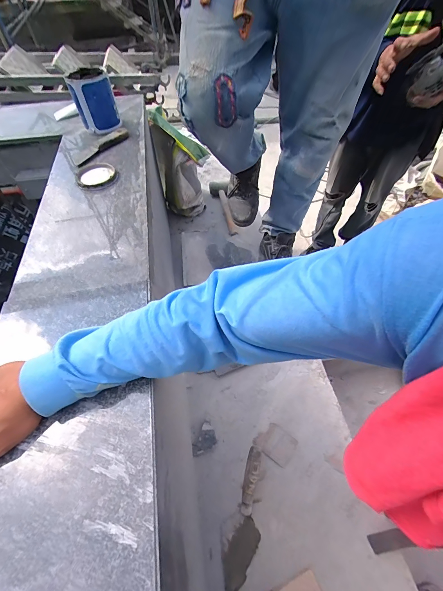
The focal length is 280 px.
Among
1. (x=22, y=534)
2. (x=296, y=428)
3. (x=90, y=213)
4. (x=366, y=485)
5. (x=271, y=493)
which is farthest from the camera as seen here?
(x=296, y=428)

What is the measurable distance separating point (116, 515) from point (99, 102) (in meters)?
0.873

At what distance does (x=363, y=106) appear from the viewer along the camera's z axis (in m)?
0.986

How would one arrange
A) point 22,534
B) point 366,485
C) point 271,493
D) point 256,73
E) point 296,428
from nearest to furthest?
point 366,485 < point 22,534 < point 256,73 < point 271,493 < point 296,428

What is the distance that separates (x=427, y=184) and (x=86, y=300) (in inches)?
80.14

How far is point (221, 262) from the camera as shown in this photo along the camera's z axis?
1024 millimetres

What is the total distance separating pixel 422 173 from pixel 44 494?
262.6 cm

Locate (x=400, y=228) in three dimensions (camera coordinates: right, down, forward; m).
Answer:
(0.122, -0.046, 0.194)

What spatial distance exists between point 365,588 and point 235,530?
27.4cm

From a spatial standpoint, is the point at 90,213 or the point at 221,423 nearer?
the point at 90,213

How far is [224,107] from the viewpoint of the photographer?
49.2 cm

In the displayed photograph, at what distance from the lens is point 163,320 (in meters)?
0.322

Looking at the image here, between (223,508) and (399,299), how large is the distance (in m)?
0.660

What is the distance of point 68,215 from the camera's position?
570 mm

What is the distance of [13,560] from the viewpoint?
0.263 meters

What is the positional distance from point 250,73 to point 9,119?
0.785 meters

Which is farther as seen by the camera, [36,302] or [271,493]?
[271,493]

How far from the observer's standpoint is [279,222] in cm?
89.7

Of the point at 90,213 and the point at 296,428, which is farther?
the point at 296,428

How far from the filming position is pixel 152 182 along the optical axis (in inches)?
43.71

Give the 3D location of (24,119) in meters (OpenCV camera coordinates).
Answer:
(-0.590, -0.526, 0.849)

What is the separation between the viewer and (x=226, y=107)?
490 mm

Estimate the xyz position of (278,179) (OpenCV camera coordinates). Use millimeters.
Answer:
(160, -327, 802)
